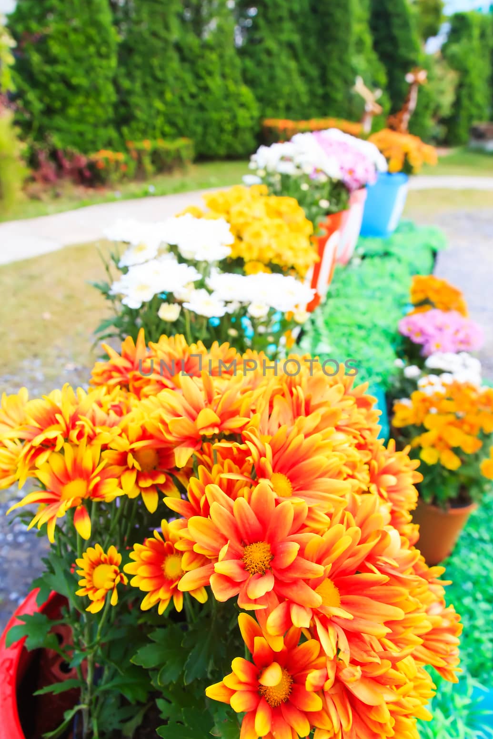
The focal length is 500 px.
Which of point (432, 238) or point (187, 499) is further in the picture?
point (432, 238)

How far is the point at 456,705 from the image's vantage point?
1461 millimetres

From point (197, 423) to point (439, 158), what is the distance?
15.1 metres

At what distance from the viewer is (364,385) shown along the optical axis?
3.33ft

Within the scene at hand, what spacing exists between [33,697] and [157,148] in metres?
8.05

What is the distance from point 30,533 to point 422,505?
1665 mm

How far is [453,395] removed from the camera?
200 cm

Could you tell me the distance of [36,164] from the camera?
678 cm

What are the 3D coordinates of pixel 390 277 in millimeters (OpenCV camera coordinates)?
(994, -635, 3452)

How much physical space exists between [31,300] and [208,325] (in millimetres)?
2848

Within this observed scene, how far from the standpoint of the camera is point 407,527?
0.85m

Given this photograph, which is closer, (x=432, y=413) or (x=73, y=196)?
(x=432, y=413)

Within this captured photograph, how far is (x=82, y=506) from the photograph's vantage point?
0.75 m

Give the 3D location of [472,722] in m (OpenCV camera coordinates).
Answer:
(0.66, 1.03, 1.47)

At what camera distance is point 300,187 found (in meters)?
2.74

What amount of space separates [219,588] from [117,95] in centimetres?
843

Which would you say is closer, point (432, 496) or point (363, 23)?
point (432, 496)

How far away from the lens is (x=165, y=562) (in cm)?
75

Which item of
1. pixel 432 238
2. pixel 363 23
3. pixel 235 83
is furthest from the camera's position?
pixel 363 23

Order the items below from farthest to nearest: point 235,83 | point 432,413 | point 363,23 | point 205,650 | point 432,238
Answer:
point 363,23, point 235,83, point 432,238, point 432,413, point 205,650

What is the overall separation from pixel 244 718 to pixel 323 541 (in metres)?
0.21

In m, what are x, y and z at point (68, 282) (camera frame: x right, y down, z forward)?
(-1.52, -0.74, 4.28)

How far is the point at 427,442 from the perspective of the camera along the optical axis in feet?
6.32
